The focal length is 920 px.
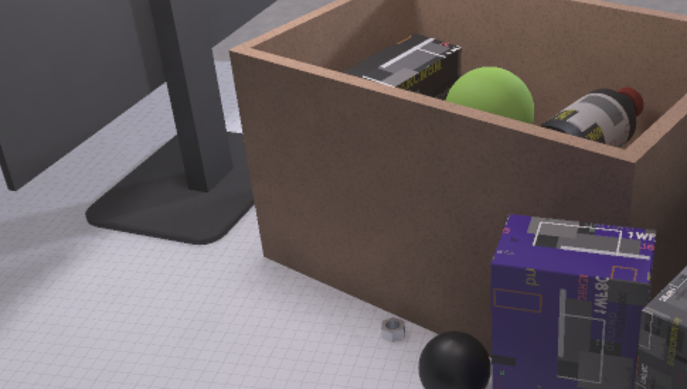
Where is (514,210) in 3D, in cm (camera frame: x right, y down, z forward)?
(12.6, 1.1, 66.7)

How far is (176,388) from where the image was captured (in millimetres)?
768

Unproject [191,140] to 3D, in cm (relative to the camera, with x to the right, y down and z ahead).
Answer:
(-16.0, -5.7, 98.9)

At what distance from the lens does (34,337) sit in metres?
0.845

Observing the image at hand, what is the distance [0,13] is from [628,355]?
544 millimetres

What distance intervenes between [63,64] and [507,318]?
1.513 feet

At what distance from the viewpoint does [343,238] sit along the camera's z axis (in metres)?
0.820

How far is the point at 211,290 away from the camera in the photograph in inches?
34.63

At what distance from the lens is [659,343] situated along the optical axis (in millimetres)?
473

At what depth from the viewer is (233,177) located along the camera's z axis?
104.2cm

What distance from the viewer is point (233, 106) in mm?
1226

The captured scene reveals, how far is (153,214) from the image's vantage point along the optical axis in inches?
38.98

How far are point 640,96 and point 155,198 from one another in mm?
523
